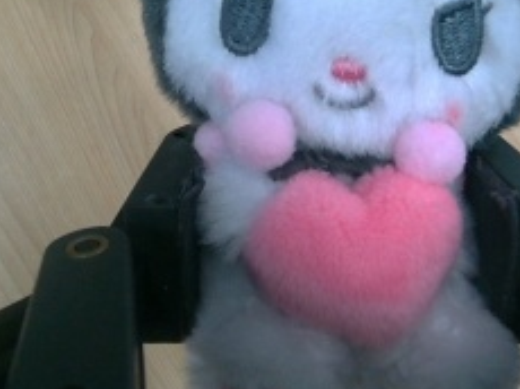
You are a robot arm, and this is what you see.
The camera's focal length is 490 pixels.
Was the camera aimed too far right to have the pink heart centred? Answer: no
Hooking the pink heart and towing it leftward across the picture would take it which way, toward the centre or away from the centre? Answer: toward the centre
